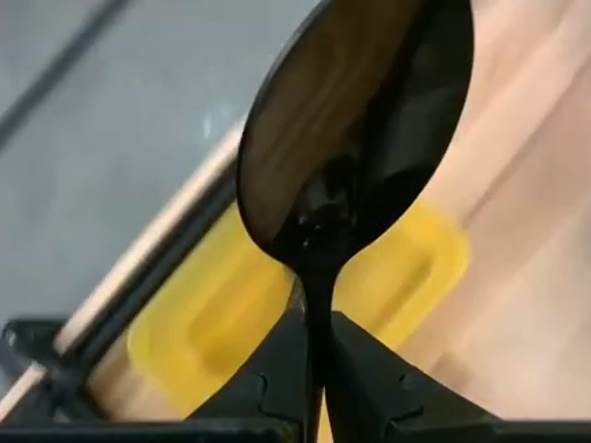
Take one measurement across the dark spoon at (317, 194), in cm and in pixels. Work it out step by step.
Physical span ≈ 3.3 cm
Opposite edges: (238, 159), (388, 226)
Span in pixels = √((388 - 238)² + (226 - 159)²) = 164 px
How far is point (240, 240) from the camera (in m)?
0.333
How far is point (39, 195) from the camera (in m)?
1.376
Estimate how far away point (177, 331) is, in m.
0.330
